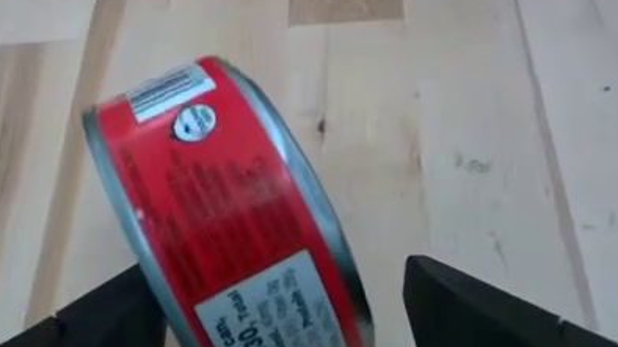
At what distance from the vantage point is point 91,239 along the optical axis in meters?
0.171

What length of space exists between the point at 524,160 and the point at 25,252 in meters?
0.175

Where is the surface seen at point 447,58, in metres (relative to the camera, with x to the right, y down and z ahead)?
(0.051, -0.043, 0.202)

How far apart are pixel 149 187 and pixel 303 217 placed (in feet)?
0.091

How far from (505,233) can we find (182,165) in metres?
0.118

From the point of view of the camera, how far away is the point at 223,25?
0.214 metres

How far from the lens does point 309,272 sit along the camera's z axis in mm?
91

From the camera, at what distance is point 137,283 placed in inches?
3.37

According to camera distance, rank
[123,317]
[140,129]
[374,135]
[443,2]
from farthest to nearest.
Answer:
[443,2], [374,135], [140,129], [123,317]

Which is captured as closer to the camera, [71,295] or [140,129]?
[140,129]

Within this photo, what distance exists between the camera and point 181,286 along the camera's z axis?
0.281 ft

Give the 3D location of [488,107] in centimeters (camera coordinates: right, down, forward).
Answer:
(6.3, -2.3, 19.2)

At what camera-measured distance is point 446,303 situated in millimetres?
91

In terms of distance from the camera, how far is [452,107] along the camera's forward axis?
0.630 ft

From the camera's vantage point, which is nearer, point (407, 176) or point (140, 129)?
point (140, 129)

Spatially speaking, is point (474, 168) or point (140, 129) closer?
point (140, 129)

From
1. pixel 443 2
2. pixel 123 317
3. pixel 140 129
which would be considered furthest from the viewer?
pixel 443 2

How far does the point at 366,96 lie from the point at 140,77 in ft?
0.297

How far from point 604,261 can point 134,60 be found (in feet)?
0.599

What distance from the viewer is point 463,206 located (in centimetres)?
17.5

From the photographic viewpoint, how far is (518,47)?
7.99 inches

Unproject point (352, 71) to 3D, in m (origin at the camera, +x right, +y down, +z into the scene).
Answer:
(0.016, -0.039, 0.201)
